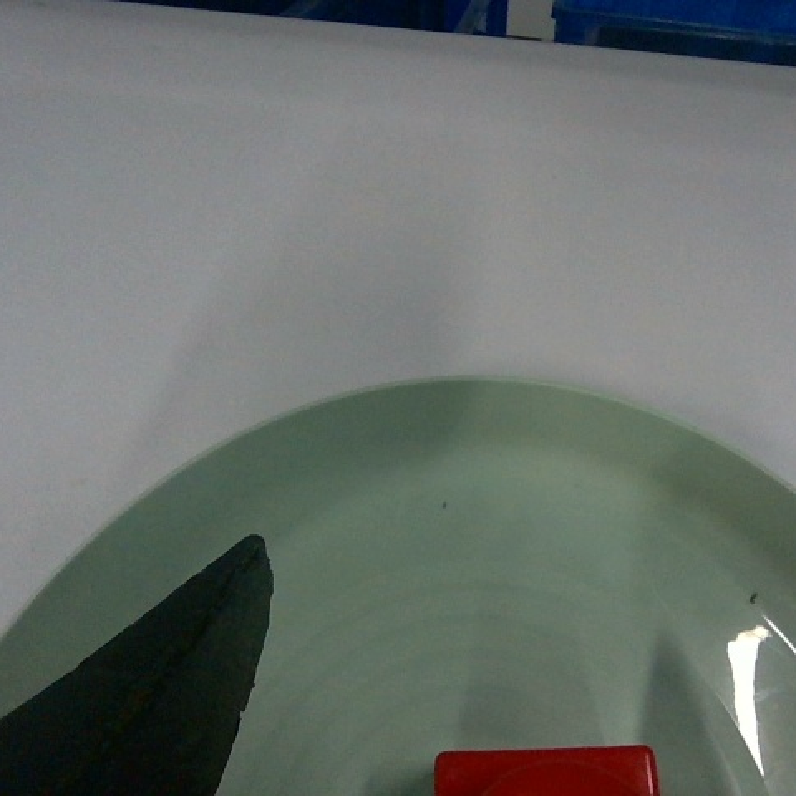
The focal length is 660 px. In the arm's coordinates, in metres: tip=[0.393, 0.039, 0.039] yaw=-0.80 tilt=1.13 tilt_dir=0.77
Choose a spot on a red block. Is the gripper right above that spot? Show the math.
Red block: at (586, 770)
Going straight down, the gripper lands at: (526, 635)
Gap right in the image ≈ 0.007 m
Gap up in the image ≈ -0.027 m
Image right, in the arm's axes = (cos(yaw), sin(yaw)) = (cos(-0.80), sin(-0.80)) = (0.697, -0.717)
Image up, in the arm's axes = (-sin(yaw), cos(yaw)) = (0.717, 0.697)
Move = gap right × image right + gap up × image up = 0.007 × (0.697, -0.717) + (-0.027) × (0.717, 0.697) = (-0.014, -0.024) m
Target = tip + move = (0.393, 0.039) + (-0.014, -0.024) = (0.379, 0.015) m
Distance to move = √((-0.014)² + (-0.024)²) = 0.028 m
Lined up (within 0.02 m)? 0.028 ≥ 0.02, so no
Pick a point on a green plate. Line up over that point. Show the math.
Green plate: at (516, 563)
Going straight down, the gripper lands at: (526, 635)
Gap right in the image ≈ -0.002 m
Gap up in the image ≈ 0.015 m
Image right, in the arm's axes = (cos(yaw), sin(yaw)) = (cos(-0.80), sin(-0.80)) = (0.697, -0.717)
Image up, in the arm's axes = (-sin(yaw), cos(yaw)) = (0.717, 0.697)
Move = gap right × image right + gap up × image up = -0.002 × (0.697, -0.717) + 0.015 × (0.717, 0.697) = (0.009, 0.012) m
Target = tip + move = (0.393, 0.039) + (0.009, 0.012) = (0.402, 0.051) m
Distance to move = √(0.009² + 0.012²) = 0.015 m
Lined up to begin with (within 0.02 m)? 0.015 < 0.02, so yes
